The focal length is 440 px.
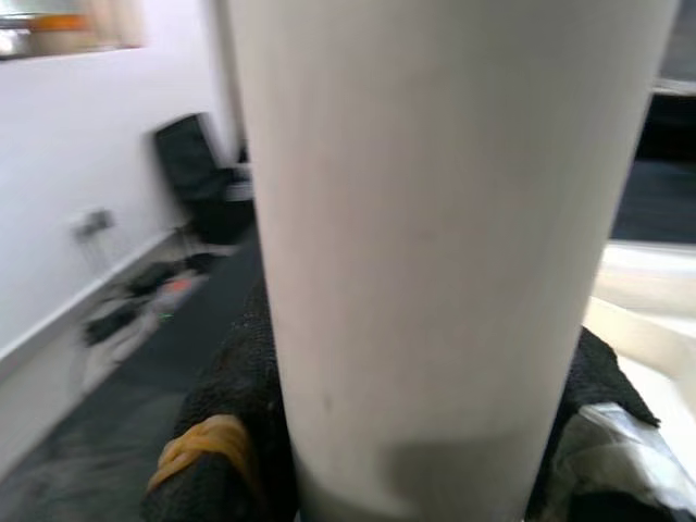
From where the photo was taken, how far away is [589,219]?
0.052 m

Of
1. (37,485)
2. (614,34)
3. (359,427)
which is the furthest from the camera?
(37,485)

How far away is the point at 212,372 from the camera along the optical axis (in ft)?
0.214

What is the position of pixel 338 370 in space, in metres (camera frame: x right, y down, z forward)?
(-0.001, 0.015, 0.056)

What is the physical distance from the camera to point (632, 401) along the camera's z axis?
2.43 inches

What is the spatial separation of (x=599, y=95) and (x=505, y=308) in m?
0.025

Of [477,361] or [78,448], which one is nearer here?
[477,361]

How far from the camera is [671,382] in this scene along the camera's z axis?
232 mm

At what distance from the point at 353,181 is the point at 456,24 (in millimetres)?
20

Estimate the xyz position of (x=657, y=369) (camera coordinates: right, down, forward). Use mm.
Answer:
(171, 63, 238)

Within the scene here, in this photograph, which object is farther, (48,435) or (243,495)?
(48,435)

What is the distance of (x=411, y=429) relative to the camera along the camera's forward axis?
5.7 cm

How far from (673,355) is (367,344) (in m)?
0.253

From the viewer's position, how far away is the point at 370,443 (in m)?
0.057

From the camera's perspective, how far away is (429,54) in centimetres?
3.5

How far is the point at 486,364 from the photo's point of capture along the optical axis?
0.185 feet

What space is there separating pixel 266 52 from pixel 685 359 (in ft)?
0.899

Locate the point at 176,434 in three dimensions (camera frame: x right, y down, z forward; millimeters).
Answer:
(-23, 25, 60)

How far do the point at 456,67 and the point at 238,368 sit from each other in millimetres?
48

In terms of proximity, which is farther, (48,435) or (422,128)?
(48,435)

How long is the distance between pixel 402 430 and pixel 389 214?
0.028 m

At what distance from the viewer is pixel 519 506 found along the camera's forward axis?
0.063 m

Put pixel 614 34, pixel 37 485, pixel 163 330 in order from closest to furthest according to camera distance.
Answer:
pixel 614 34 < pixel 37 485 < pixel 163 330
